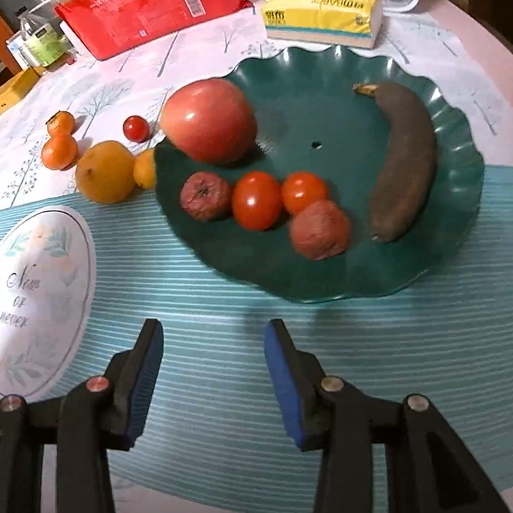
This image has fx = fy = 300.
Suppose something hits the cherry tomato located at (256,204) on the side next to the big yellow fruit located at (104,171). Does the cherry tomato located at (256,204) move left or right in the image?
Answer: right
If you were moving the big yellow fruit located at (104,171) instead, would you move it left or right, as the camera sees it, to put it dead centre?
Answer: right
